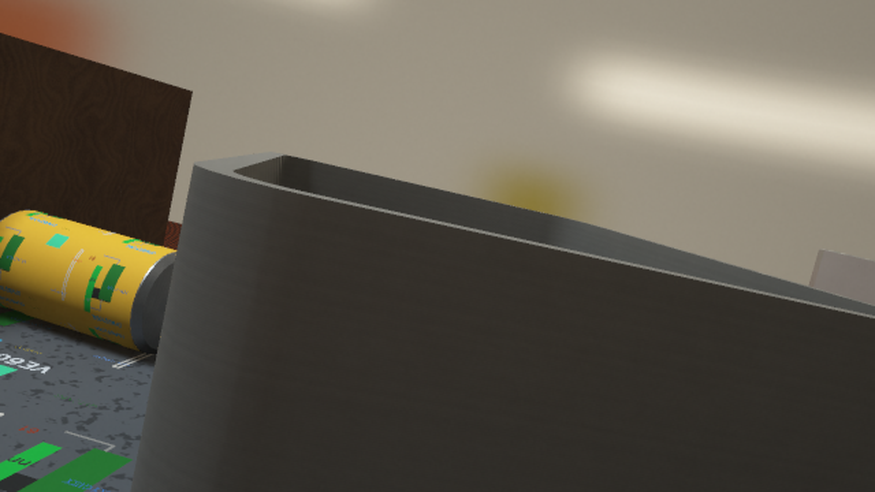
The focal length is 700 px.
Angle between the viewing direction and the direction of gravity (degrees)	84
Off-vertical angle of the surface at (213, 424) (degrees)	0
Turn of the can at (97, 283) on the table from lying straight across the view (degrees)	14
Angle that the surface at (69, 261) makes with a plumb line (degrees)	28
